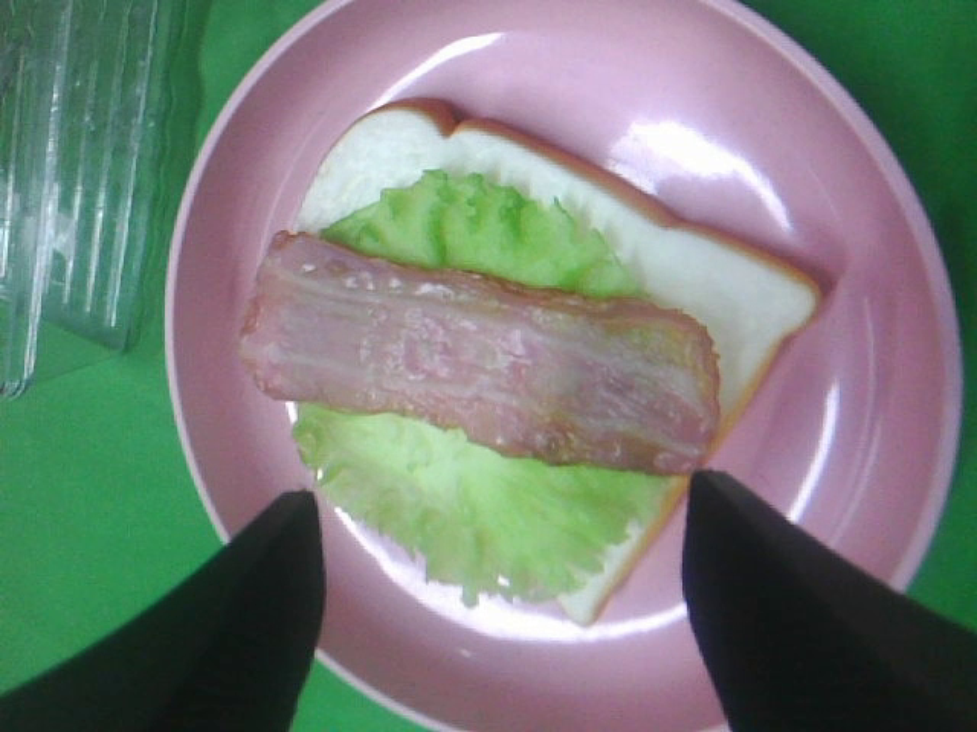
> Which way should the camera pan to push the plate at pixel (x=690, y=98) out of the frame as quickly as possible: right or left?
Left
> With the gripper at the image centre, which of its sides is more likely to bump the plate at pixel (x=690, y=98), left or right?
Right
